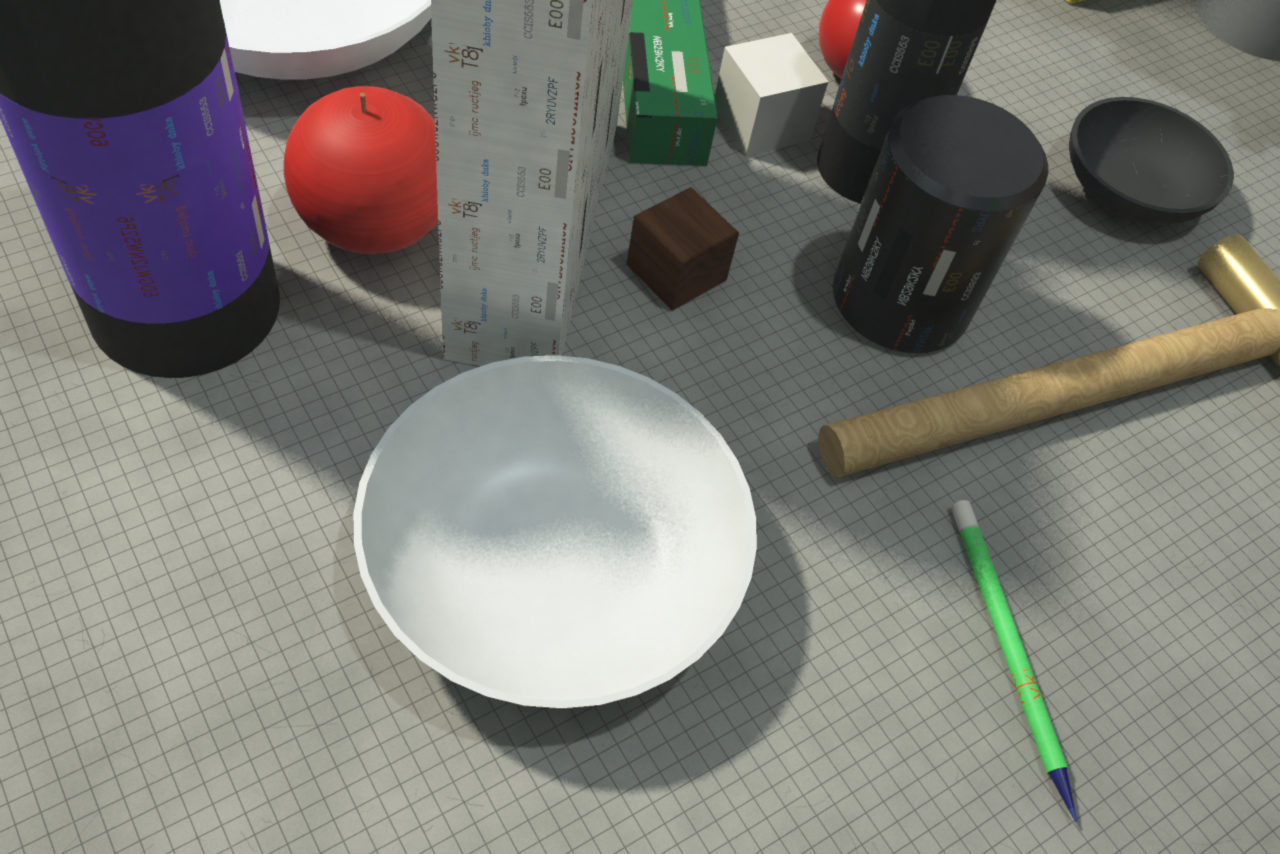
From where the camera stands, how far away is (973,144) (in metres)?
0.539

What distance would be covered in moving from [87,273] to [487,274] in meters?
0.165

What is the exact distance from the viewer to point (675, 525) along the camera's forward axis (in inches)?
20.67

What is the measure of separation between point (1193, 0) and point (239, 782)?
769mm

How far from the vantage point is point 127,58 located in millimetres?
409

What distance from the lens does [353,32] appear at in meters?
0.692

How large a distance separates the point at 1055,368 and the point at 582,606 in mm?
262

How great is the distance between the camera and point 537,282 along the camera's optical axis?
1.698 ft

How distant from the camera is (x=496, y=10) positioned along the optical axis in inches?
16.00

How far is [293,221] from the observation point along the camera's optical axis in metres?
0.612

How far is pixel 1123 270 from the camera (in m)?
0.661

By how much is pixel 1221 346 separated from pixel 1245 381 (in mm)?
35

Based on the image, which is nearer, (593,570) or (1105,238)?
(593,570)

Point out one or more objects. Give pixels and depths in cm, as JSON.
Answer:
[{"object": "block", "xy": [681, 248], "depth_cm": 58.1}, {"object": "cube", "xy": [769, 93], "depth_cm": 64.5}]

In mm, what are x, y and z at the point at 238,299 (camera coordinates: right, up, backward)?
(-178, 57, -532)

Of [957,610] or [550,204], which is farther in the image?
[957,610]

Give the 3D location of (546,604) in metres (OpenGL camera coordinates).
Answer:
(-0.039, -0.075, -0.504)

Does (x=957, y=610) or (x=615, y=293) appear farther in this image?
(x=615, y=293)
